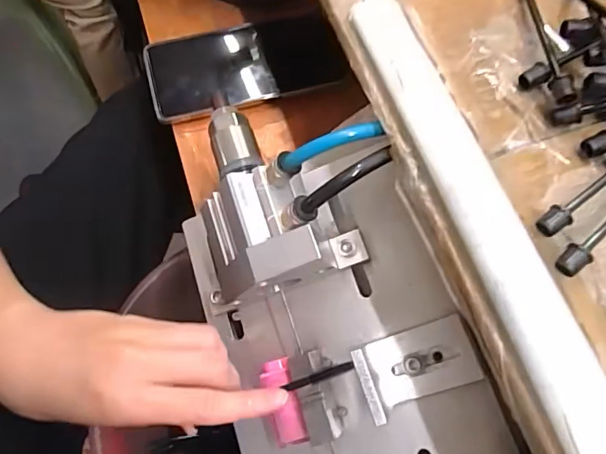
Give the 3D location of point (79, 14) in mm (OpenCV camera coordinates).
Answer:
(-378, -360, 791)

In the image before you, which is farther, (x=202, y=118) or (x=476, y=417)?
(x=202, y=118)

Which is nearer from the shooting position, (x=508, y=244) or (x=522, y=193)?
(x=508, y=244)

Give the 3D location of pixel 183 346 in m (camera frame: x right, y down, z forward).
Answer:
(-0.062, 0.062, 0.247)

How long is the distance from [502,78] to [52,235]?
46.9 centimetres

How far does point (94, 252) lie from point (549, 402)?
1.576ft

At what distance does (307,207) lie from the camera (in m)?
0.255

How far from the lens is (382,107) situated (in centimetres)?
25.1

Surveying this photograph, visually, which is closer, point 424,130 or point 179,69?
point 424,130

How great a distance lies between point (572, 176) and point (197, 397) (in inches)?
8.33

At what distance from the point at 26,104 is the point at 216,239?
1147 millimetres

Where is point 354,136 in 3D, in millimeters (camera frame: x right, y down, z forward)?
(27, -48, 256)

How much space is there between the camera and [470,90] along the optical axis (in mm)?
255

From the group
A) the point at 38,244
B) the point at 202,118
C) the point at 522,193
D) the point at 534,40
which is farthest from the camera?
the point at 38,244

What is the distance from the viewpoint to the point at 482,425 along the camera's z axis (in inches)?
11.00

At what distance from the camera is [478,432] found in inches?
11.00

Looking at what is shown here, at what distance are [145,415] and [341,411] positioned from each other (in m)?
0.120

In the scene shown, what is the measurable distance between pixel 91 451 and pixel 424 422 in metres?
0.386

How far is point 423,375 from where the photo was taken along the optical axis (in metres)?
0.283

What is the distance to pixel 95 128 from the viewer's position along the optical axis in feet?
1.589

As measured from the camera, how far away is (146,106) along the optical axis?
484 mm

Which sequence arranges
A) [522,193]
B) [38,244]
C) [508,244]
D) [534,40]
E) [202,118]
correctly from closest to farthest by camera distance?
[508,244]
[522,193]
[534,40]
[202,118]
[38,244]

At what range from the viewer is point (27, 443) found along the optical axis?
0.473 metres
